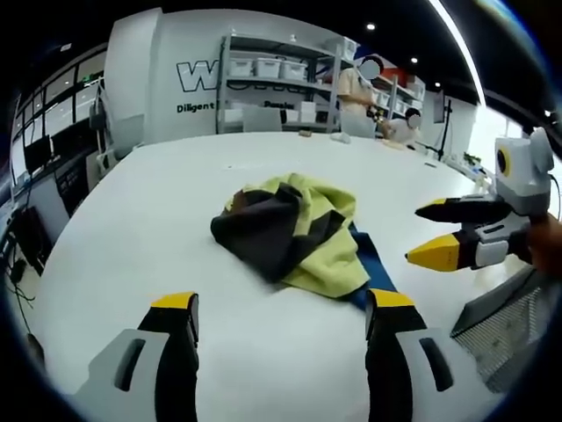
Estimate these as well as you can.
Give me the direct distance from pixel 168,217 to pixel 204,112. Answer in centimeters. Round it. 246 centimeters
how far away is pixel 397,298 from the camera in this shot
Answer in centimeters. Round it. 8 centimeters
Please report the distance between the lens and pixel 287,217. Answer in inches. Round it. 9 inches
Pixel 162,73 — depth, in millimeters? 1522 millimeters
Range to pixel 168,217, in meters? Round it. 0.29 meters
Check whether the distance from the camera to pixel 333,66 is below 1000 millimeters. no
